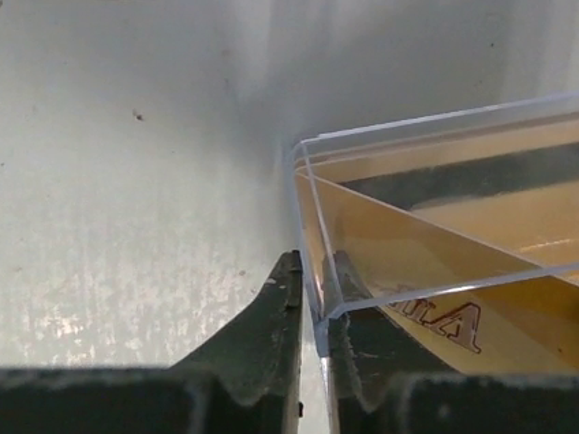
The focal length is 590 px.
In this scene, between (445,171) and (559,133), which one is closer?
(445,171)

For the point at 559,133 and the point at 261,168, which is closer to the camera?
the point at 261,168

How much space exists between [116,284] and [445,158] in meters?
0.097

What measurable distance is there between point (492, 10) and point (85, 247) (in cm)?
12.3

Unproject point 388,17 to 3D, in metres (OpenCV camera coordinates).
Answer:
(0.025, -0.050, 0.144)

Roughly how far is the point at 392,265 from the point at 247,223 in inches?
1.61

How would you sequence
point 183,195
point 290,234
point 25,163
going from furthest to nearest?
point 290,234, point 183,195, point 25,163

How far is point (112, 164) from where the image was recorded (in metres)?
0.137

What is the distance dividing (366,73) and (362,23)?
0.013 metres

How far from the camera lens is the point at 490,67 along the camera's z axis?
0.166 metres

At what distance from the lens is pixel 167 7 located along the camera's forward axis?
0.122m

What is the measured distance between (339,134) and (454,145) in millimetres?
35

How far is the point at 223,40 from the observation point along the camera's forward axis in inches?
5.15

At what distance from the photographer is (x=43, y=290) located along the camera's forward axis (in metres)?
0.149

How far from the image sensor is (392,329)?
0.095m

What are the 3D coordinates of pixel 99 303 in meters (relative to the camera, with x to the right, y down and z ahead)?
(-0.050, 0.022, 0.158)

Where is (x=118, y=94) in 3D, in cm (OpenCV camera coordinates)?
(-3.7, -2.7, 12.8)

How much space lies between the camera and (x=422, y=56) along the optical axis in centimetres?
15.5

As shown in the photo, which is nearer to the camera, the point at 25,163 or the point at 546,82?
the point at 25,163

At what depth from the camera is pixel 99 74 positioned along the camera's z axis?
124 mm

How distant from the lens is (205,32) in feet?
0.420

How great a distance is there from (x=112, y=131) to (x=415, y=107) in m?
0.082

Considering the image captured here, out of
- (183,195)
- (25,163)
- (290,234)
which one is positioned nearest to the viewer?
(25,163)
